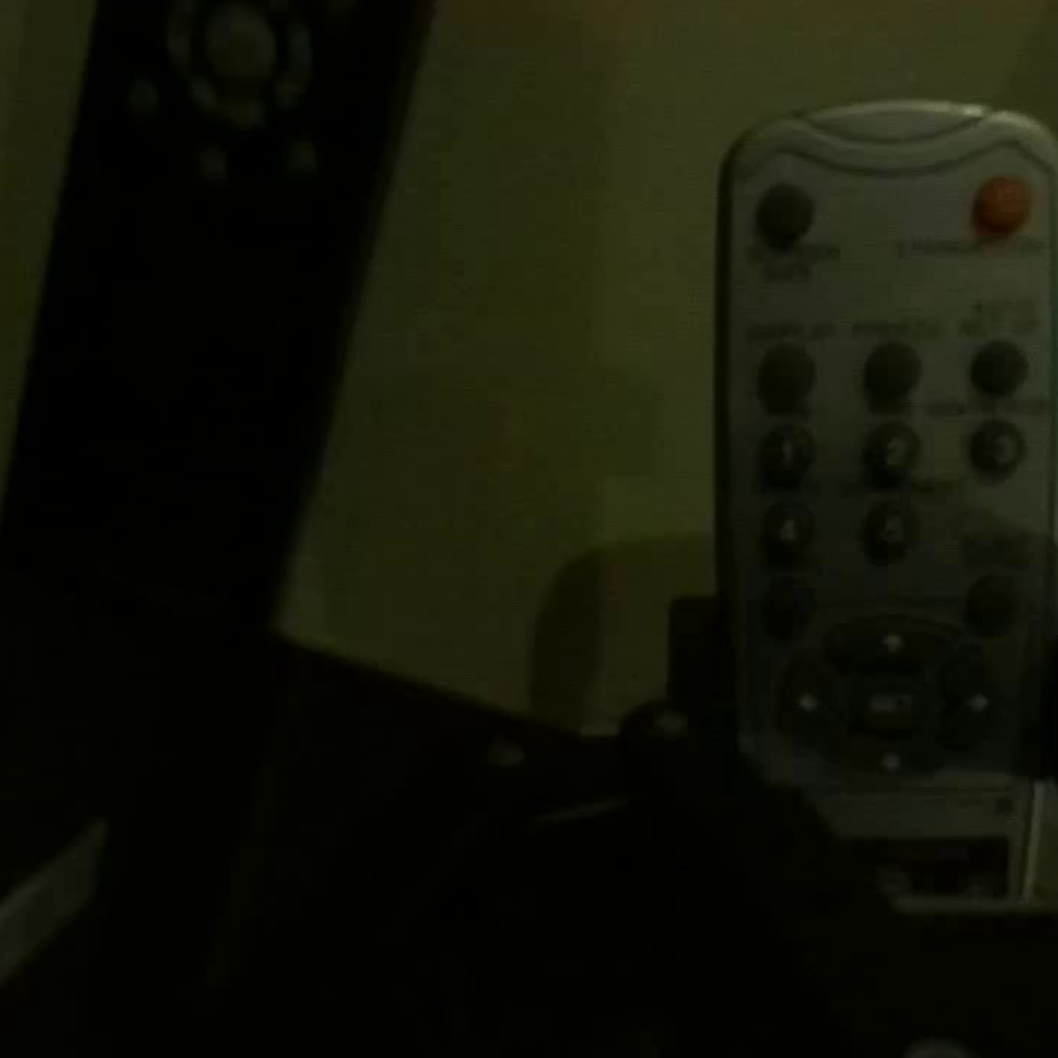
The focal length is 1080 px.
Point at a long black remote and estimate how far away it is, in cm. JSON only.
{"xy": [241, 90], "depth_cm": 18.3}
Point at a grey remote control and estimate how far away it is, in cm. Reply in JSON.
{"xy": [894, 365], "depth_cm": 13.5}
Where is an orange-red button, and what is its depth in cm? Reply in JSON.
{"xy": [999, 215], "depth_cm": 13.1}
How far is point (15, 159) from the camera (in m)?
0.21
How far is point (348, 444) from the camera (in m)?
0.22
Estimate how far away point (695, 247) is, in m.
0.20
